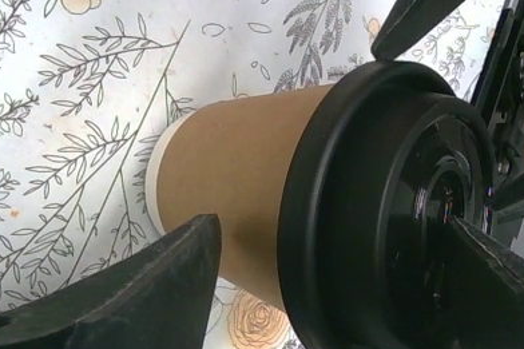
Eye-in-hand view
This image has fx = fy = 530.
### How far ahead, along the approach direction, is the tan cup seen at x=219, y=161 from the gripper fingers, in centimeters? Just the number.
2.0

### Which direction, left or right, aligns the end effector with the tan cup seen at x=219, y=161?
left

